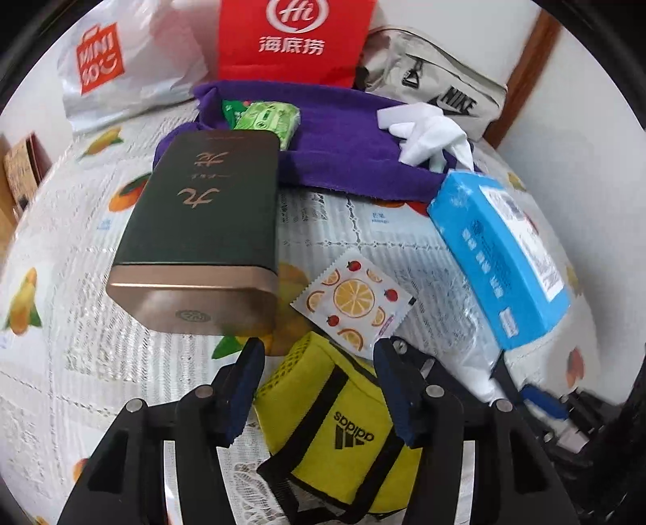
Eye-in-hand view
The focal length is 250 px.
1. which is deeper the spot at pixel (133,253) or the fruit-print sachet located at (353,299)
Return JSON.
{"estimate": "fruit-print sachet located at (353,299)"}
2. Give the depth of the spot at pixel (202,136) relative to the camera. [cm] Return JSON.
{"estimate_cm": 12.8}
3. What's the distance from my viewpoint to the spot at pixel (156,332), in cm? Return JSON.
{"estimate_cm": 12.6}
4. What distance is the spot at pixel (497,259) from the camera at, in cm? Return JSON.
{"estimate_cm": 15.7}
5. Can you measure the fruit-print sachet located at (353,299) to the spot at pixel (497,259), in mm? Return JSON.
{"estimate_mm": 120}
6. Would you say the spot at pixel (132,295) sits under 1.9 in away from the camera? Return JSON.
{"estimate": false}
